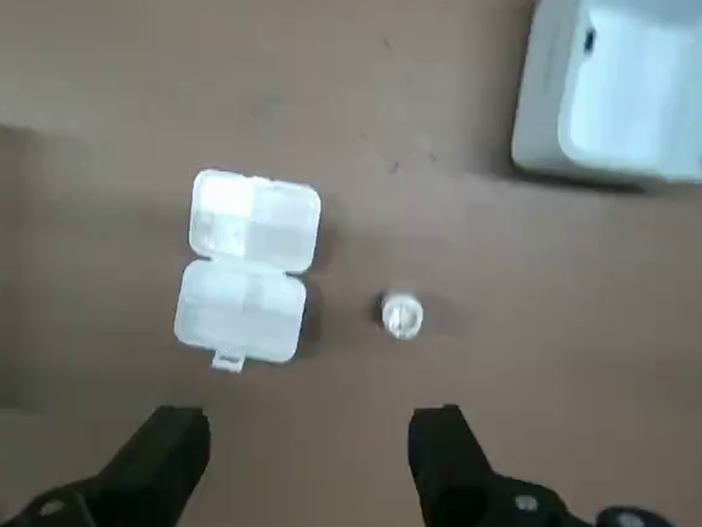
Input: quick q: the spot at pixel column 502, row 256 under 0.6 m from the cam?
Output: Yes
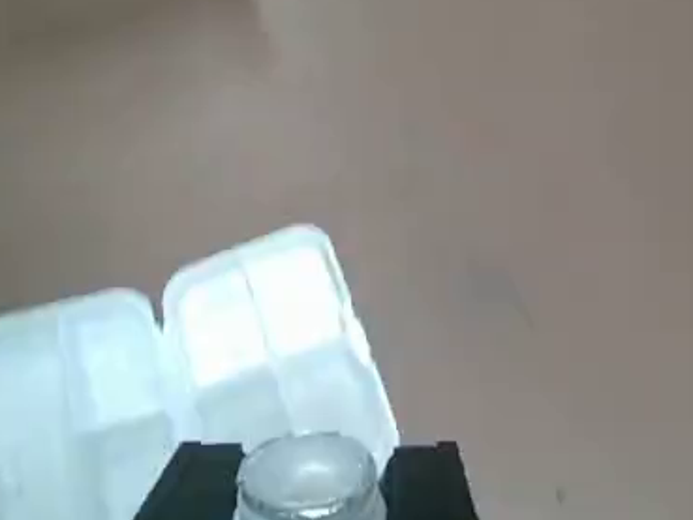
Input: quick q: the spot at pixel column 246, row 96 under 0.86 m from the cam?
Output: Yes
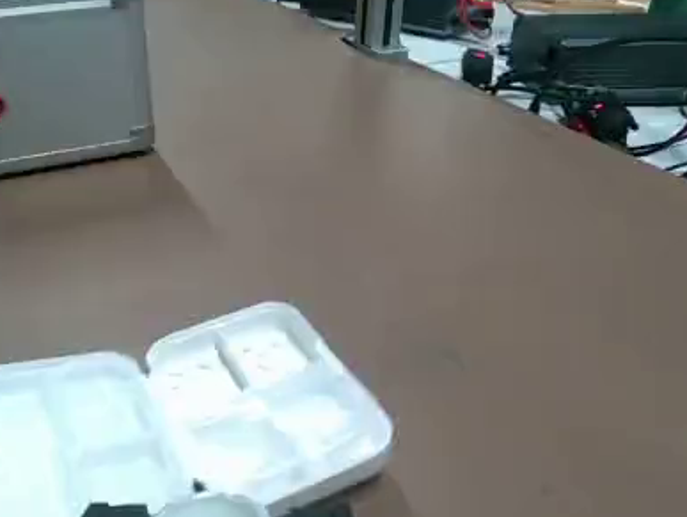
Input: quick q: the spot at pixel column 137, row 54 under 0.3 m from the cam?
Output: No
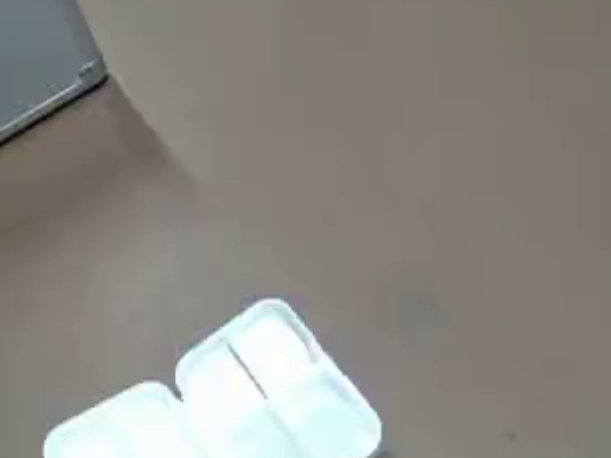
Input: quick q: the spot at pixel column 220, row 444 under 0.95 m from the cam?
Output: Yes
